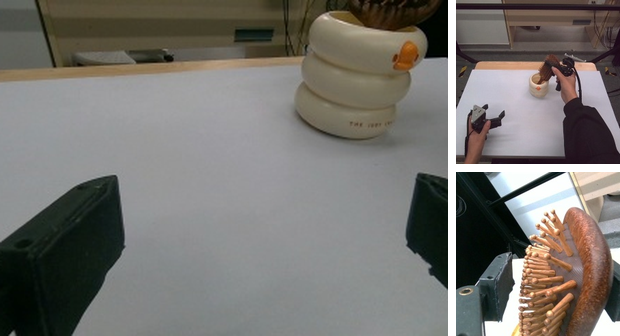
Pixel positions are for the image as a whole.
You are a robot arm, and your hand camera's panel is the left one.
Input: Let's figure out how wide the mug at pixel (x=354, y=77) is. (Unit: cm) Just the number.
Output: 9.9
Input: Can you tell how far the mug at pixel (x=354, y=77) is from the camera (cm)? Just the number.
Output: 25.8
